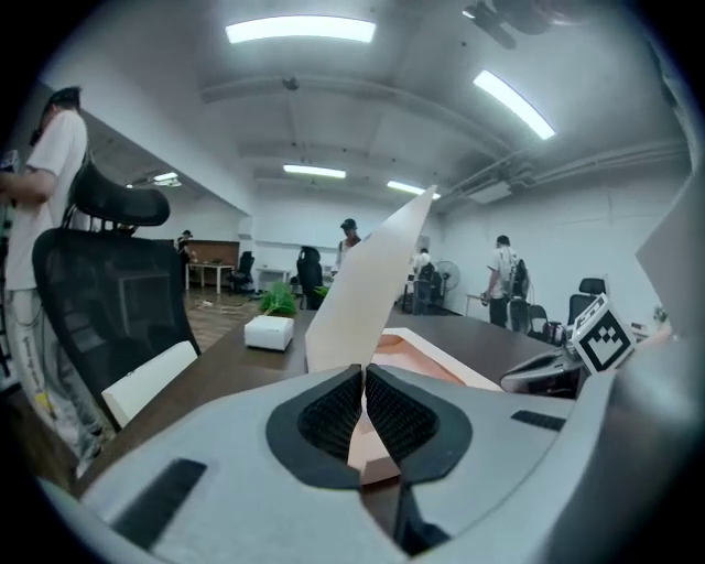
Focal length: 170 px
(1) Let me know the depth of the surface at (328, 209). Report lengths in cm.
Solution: 432
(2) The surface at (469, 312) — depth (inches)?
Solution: 137
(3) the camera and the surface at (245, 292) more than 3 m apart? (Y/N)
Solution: Y.
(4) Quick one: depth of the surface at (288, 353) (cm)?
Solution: 35
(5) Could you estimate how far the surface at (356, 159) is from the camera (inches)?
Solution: 120
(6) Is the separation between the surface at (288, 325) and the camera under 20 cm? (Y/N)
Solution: N.
